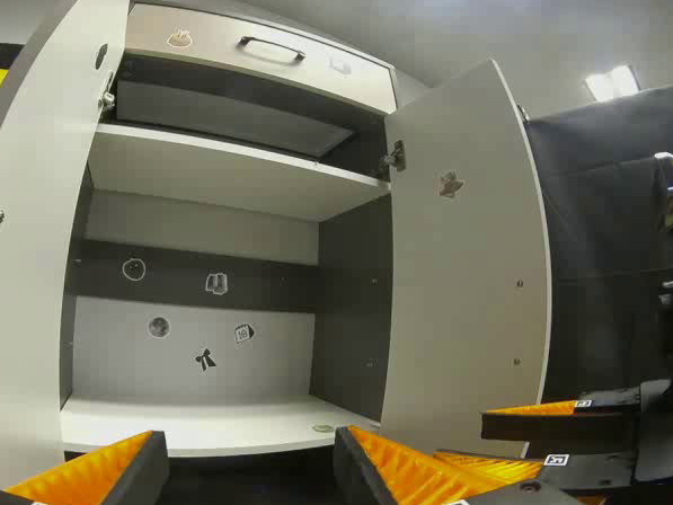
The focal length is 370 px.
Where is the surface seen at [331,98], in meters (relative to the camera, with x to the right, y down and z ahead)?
(0.005, -0.305, 0.583)

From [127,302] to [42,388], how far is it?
38.2cm

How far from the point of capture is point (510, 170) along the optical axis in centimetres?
40.7

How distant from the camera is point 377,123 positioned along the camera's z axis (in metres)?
0.66

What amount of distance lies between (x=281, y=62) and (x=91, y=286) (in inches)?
22.65

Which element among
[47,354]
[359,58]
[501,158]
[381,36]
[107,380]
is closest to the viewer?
[47,354]

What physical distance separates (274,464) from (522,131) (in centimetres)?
82.0

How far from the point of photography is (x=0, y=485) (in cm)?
9.6

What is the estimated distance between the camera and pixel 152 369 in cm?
58.6

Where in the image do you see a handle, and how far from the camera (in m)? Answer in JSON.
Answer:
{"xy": [269, 50], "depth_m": 0.527}

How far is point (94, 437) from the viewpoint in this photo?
0.32 meters

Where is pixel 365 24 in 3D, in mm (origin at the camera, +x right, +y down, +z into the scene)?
(240, -1353, 1552)

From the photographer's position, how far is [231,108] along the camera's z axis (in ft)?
1.98

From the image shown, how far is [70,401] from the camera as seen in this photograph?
1.400ft

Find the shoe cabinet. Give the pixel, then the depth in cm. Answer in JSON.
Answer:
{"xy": [207, 422], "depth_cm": 48.9}

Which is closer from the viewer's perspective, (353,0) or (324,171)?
(324,171)

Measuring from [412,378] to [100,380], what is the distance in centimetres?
55.2

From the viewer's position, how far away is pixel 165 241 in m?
0.64

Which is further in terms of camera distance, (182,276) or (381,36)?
(381,36)
